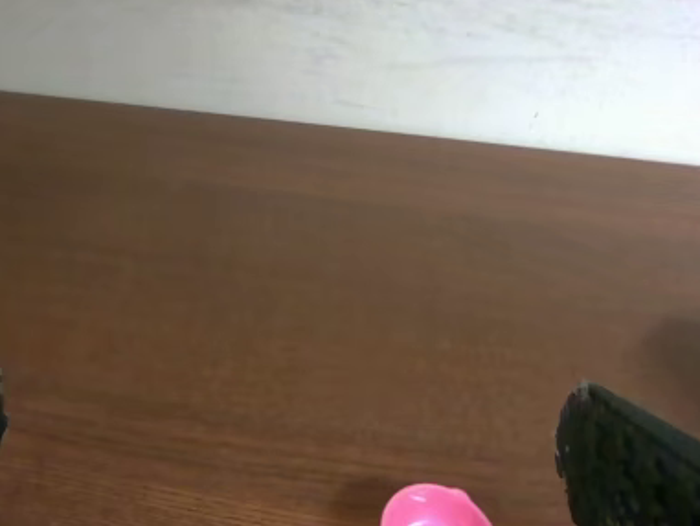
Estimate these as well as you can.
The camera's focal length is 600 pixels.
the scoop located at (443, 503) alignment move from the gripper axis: right: 6.3 centimetres, then down: 14.4 centimetres
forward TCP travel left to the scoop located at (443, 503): 9.1 centimetres
